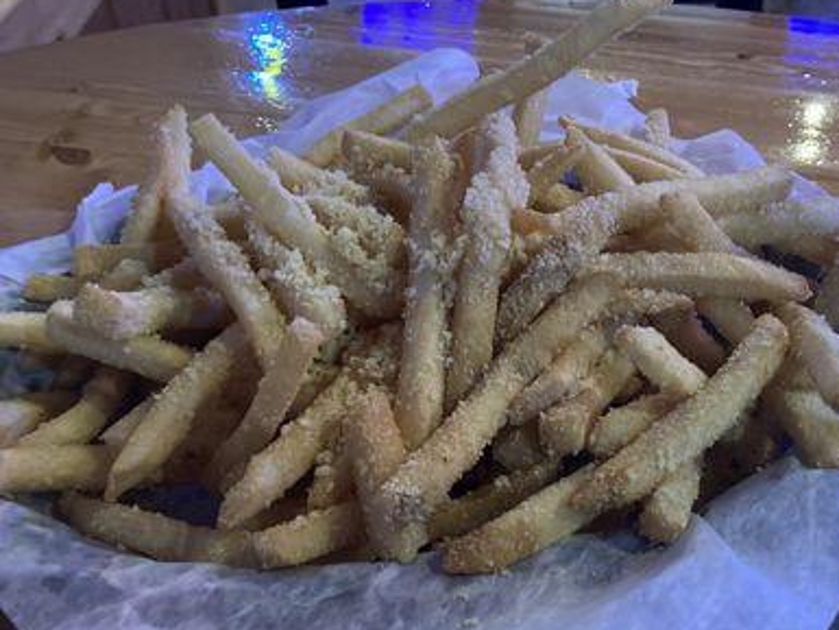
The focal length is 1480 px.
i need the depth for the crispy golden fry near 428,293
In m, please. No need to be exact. 0.34 m
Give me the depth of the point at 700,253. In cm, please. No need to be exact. 35 cm
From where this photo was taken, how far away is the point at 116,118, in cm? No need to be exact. 51 cm
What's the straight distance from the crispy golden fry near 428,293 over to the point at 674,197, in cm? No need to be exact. 6 cm
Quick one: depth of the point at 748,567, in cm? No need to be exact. 32 cm
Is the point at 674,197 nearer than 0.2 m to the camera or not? no
